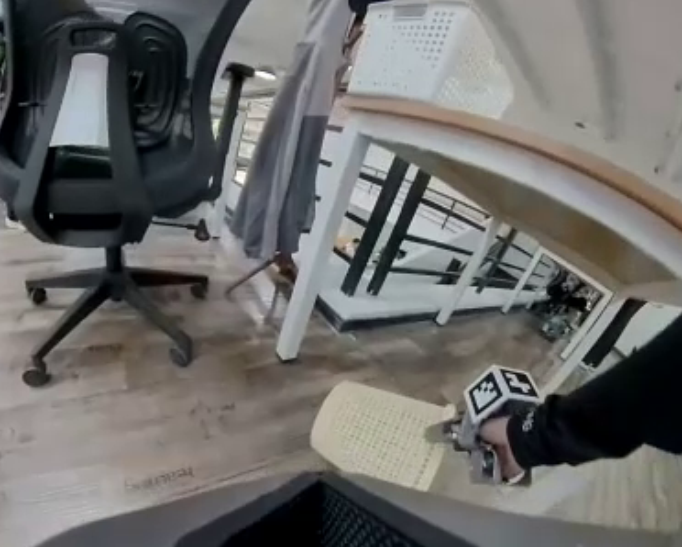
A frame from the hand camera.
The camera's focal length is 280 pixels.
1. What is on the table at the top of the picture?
A white perforated plastic basket
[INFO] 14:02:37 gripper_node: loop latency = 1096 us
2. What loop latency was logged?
The logged loop latency was 1096 us.
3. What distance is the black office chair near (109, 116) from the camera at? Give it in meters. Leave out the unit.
0.360
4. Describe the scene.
This is an indoor space with a wood-look floor, a wheeled chair, and a table with white legs and a container on top. A person in a dark sleeve reaches in from the right, gripping a tool with a patterned marker cube beside a cream perforated object. Dark railings and a hanging cloth are visible further back.
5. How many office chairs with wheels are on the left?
There is one office chair with wheels on the left.
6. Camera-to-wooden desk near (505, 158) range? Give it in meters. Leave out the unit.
0.389
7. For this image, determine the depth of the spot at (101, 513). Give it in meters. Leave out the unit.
0.262
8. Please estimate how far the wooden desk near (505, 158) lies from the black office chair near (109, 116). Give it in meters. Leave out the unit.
0.621
